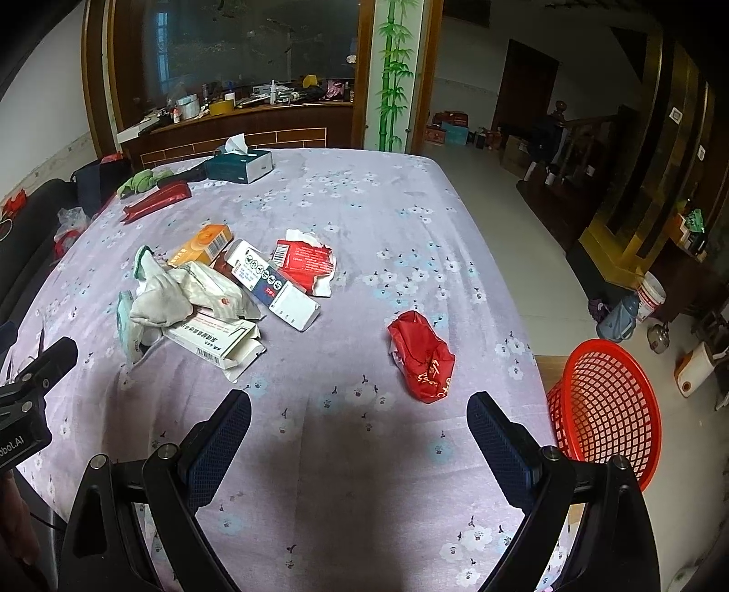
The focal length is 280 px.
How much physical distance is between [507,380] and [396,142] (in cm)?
122.5

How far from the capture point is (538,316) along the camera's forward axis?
4.432ft

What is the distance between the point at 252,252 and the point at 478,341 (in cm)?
26.3

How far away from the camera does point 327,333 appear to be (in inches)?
11.25

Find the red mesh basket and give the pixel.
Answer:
(606, 405)

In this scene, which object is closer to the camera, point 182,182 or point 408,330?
point 408,330

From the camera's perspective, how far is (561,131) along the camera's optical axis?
1780 mm

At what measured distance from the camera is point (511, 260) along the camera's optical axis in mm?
1654

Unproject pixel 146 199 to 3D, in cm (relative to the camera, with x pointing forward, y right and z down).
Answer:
(46.1, -48.6, -26.2)

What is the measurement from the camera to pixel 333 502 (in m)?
0.181

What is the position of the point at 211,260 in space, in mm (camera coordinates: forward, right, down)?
(350, -208, -76)

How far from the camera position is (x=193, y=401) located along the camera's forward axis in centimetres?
22.4

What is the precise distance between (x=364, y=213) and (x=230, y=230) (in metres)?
0.223

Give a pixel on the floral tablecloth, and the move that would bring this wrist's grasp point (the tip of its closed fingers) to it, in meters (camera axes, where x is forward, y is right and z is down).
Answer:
(410, 218), offset (0.315, 0.084, -0.197)

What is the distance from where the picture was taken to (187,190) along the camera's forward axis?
1.617ft

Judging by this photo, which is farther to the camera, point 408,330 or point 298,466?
point 408,330

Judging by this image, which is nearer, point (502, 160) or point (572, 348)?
point (572, 348)

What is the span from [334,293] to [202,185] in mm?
470

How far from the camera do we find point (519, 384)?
24.9 centimetres

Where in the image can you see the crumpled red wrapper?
(421, 358)
